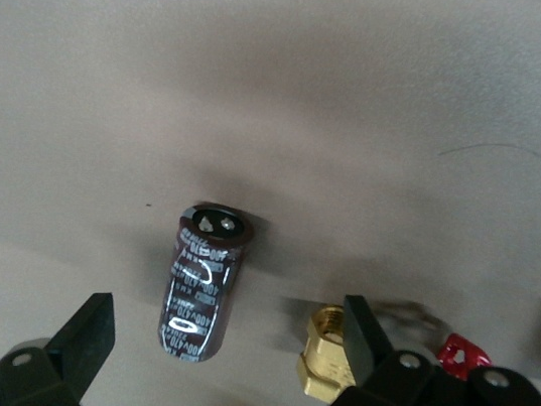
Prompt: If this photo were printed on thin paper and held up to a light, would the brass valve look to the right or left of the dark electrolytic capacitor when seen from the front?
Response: right

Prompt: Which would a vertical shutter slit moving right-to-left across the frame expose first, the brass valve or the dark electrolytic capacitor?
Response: the brass valve

